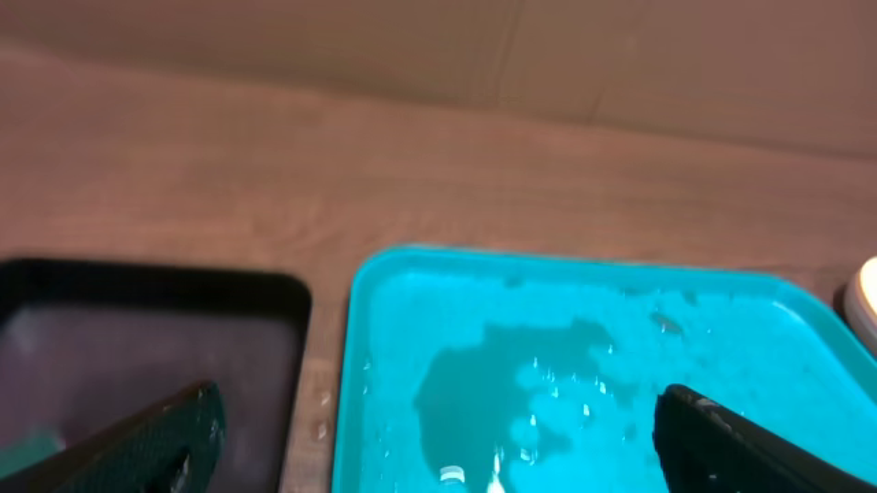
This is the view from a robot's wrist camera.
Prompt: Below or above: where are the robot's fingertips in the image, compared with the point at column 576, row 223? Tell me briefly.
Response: In the image, the robot's fingertips are below the point at column 576, row 223.

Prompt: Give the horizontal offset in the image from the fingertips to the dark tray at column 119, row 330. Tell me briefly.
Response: 19.8 centimetres left, roughly.

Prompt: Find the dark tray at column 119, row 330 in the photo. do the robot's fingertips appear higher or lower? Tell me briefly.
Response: The robot's fingertips are lower in the photo.

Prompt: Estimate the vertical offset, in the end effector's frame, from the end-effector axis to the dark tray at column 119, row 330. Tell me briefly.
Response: Move the gripper 9.4 centimetres down.

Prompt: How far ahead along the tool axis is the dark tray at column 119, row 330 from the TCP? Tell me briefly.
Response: About 15.1 centimetres.

